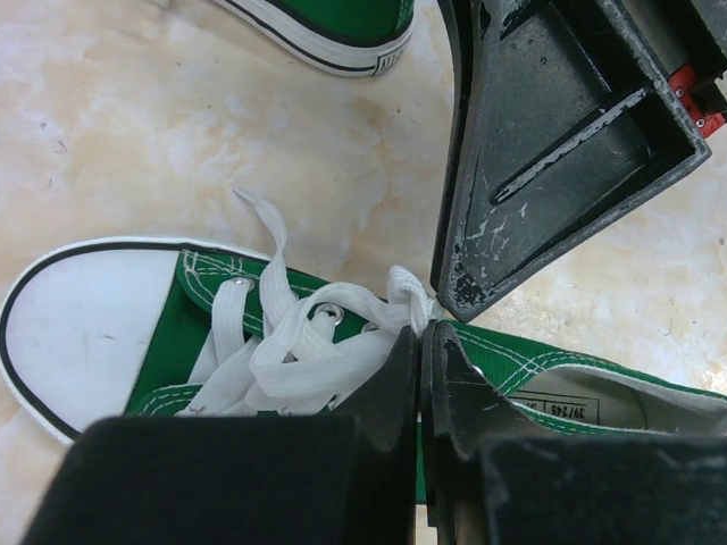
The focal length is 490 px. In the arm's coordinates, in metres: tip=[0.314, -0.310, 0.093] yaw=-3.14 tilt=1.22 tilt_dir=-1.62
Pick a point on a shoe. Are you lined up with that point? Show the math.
Shoe: at (345, 34)
Spot straight below the gripper: (403, 372)
Gap right in the image: about -0.035 m
Gap up in the image: about 0.152 m
Image right, in the arm's axes = (cos(yaw), sin(yaw)) = (cos(-3.14), sin(-3.14)) = (-1.000, -0.002)
Image up, in the arm's axes = (-sin(yaw), cos(yaw)) = (0.002, -1.000)
Move = gap right * image right + gap up * image up = -0.035 * (-1.000, -0.002) + 0.152 * (0.002, -1.000) = (0.035, -0.152) m
Target = tip + move = (0.314, -0.310) + (0.035, -0.152) = (0.349, -0.462) m
Distance to move = sqrt(0.035^2 + (-0.152)^2) = 0.156 m
Lined up (within 0.02 m)? 0.156 >= 0.02, so no
